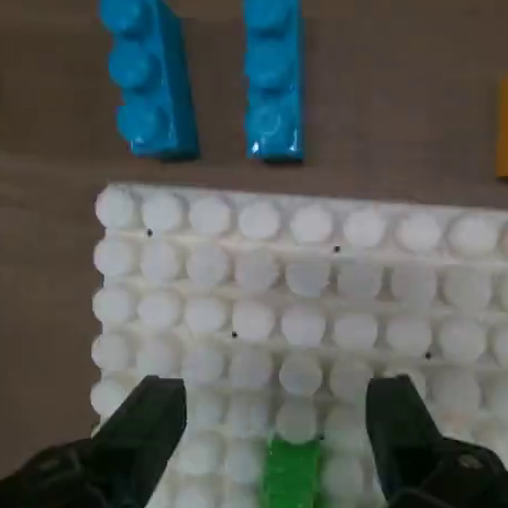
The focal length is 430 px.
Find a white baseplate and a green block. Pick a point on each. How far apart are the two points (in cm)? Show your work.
White baseplate: pixel (272, 300), depth ≈ 26.9 cm
Green block: pixel (291, 471), depth ≈ 24.6 cm
Gap in the image plane ≈ 9.8 cm
Depth gap = 26.9 - 24.6 = 2.3 cm
Distance = √(gap in the image plane² + depth gap²) = √(9.8² + 2.3²) = 10.1 cm
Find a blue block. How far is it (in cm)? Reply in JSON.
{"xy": [146, 58], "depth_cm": 24.3}
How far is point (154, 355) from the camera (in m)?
0.274
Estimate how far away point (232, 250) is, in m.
0.273
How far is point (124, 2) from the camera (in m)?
0.242
